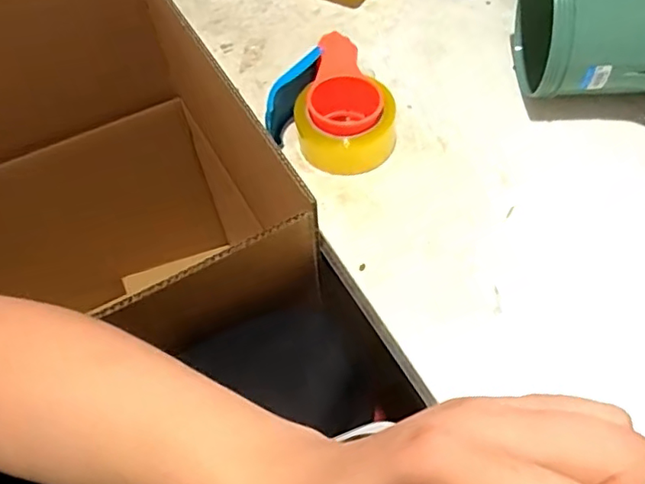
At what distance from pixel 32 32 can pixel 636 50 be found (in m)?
0.79

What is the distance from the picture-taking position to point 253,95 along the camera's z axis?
2.278 ft

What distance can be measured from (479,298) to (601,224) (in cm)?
15.2

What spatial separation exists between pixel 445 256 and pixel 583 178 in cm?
18.4

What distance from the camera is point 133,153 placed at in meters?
0.97

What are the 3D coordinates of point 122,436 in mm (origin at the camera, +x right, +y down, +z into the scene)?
(-86, 84, 255)

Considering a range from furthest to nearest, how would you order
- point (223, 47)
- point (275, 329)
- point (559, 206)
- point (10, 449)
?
point (223, 47)
point (559, 206)
point (275, 329)
point (10, 449)

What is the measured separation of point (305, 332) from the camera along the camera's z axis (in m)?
0.51

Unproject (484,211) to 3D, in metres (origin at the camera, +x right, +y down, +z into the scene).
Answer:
(0.165, -0.031, 0.570)

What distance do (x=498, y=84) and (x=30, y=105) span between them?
2.393 feet

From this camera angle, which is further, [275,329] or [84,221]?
[84,221]

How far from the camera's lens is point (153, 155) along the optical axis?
3.221ft

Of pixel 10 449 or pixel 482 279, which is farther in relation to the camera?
pixel 482 279

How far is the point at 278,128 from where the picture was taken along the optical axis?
635 millimetres

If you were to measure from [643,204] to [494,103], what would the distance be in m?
0.21

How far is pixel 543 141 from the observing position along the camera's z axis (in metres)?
0.62

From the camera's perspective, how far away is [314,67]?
623 mm

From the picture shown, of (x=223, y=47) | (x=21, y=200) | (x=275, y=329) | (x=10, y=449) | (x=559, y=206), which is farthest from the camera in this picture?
(x=21, y=200)

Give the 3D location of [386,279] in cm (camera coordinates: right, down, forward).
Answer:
(6.2, 3.6, 54.0)

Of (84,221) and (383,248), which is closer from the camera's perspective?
(383,248)

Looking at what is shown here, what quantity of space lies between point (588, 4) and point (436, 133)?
0.654ft

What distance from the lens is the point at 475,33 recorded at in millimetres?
752

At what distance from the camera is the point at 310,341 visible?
1.650 feet
